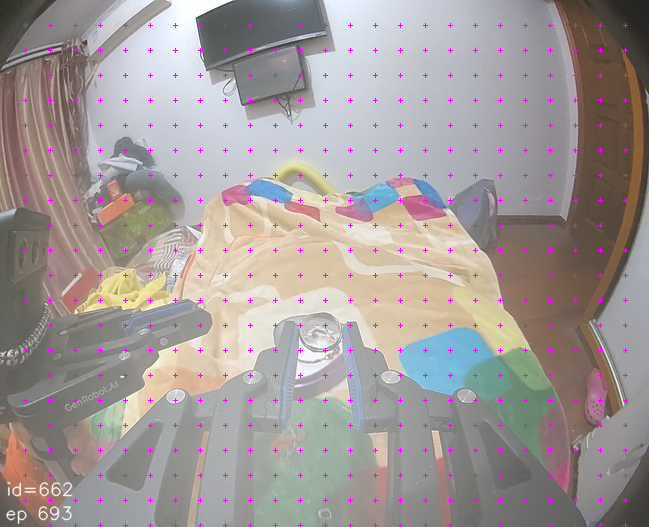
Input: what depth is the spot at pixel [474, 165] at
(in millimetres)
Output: About 1245 mm
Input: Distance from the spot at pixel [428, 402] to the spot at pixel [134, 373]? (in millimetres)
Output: About 120 mm
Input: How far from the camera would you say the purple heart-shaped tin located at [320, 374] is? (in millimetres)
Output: About 226 mm
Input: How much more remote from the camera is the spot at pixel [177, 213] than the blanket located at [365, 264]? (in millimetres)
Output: About 1351 mm
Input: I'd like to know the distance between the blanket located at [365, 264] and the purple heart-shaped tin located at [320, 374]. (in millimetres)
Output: About 207 mm
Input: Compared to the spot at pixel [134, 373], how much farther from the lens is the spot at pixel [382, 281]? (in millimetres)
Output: About 271 mm
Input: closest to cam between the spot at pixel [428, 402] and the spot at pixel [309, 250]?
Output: The spot at pixel [428, 402]
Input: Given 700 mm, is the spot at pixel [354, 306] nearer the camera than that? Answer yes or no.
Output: Yes
